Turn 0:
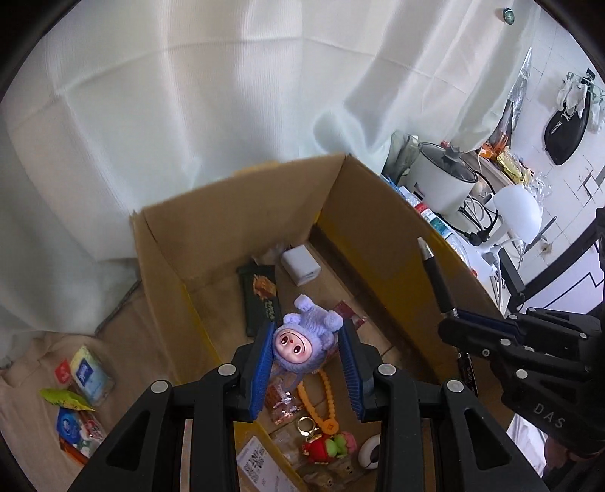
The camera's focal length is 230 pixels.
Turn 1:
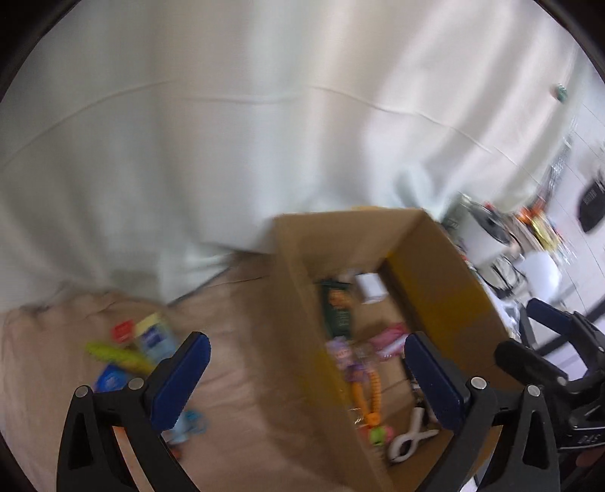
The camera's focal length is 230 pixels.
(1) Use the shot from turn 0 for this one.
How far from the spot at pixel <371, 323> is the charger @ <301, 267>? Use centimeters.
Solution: ~12.6cm
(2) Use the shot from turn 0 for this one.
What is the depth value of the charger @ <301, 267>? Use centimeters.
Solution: ~31.3cm
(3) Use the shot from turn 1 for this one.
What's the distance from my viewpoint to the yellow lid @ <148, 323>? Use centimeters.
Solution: ~28.5cm
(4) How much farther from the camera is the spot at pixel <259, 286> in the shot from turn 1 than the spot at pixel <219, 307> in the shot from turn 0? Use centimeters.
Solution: 9.4cm
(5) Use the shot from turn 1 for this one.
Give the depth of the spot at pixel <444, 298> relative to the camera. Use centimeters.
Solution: ~31.9cm
